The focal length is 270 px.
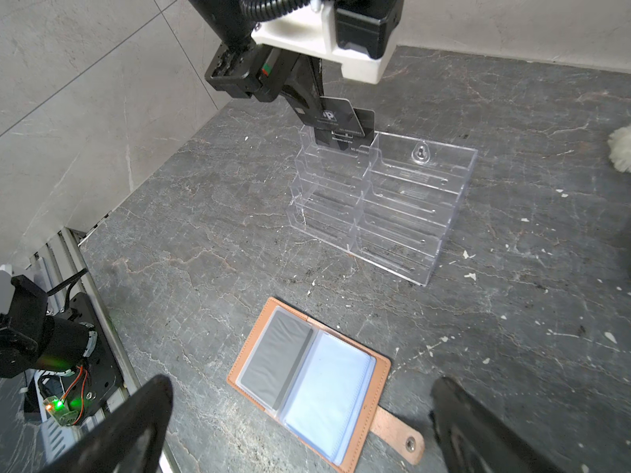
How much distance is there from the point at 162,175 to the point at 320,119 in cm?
42.8

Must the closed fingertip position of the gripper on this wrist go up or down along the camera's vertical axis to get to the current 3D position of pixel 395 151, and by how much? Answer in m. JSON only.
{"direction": "up", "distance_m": 0.139}

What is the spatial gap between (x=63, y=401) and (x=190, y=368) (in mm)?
175

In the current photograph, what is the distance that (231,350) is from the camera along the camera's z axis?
330 mm

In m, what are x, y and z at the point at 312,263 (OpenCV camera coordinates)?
(-0.005, 0.034, 0.358)

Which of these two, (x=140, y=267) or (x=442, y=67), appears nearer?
(x=140, y=267)

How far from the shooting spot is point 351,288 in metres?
0.328

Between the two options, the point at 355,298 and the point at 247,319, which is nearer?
the point at 355,298

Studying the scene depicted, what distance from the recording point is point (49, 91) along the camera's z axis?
46.4 centimetres

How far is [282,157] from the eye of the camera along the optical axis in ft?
1.564

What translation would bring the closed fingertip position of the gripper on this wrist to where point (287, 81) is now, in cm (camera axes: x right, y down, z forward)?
(-1.7, -16.7, 11.7)

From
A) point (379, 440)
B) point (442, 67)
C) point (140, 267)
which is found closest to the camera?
point (379, 440)

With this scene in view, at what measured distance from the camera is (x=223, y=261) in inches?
15.71

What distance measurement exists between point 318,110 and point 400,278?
199 millimetres

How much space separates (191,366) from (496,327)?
1.146ft

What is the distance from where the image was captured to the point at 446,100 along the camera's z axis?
435 millimetres

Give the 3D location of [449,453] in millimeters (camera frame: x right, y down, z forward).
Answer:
(43, 66, 89)

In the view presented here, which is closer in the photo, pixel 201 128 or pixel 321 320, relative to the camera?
pixel 321 320

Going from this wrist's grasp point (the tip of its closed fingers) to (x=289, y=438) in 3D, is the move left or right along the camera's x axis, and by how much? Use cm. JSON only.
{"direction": "left", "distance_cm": 2.1}

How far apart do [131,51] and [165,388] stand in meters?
0.682

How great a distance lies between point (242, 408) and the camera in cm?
29.2

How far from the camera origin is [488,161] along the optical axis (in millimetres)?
362

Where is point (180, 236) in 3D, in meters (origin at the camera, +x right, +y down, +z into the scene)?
(-0.236, 0.000, 0.451)

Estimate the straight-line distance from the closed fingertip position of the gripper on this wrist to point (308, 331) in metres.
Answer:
0.219

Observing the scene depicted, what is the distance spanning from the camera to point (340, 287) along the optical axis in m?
0.332

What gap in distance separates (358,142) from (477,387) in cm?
26.1

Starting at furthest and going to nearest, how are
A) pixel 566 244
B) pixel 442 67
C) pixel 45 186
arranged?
pixel 45 186 > pixel 442 67 > pixel 566 244
